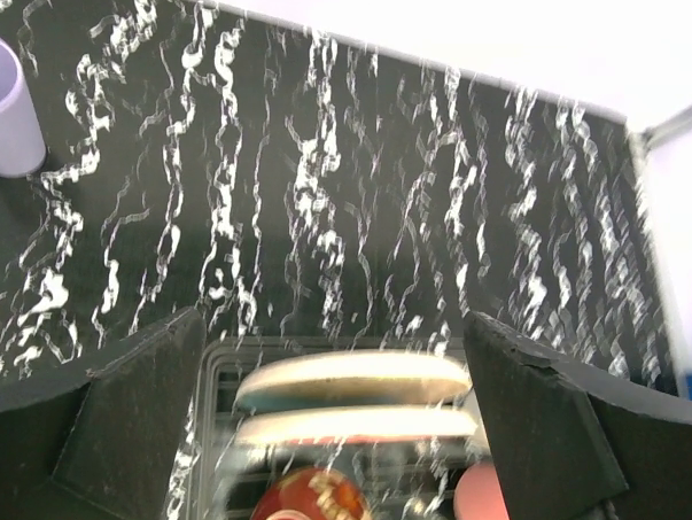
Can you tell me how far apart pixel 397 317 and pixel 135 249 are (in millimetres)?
315

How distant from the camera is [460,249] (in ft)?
2.047

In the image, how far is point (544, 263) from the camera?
669mm

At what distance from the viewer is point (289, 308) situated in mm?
519

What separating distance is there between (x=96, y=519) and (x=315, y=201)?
502 millimetres

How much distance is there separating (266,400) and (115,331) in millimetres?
178

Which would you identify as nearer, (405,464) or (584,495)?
(584,495)

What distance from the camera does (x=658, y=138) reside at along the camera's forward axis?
85.2 cm

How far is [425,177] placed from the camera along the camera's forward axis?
2.094ft

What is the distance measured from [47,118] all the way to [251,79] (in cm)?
24.4

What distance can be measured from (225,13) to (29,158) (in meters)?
0.326

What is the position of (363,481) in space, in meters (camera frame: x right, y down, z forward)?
(0.019, 0.246, 0.492)

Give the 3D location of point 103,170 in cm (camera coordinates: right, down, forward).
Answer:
(-27.0, -10.0, 49.2)

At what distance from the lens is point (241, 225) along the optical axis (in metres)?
0.528

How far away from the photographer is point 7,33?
1.638ft

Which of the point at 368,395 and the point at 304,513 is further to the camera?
the point at 368,395

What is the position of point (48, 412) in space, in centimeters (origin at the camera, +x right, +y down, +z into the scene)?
(-4.6, 2.4, 6.8)

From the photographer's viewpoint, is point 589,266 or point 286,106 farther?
point 589,266

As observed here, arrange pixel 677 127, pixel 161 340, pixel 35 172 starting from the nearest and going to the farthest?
pixel 161 340
pixel 35 172
pixel 677 127

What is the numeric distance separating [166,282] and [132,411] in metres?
0.413

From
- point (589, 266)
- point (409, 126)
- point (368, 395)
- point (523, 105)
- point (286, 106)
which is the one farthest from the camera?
point (523, 105)

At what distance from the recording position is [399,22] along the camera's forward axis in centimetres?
63.1

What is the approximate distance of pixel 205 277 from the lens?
1.631ft
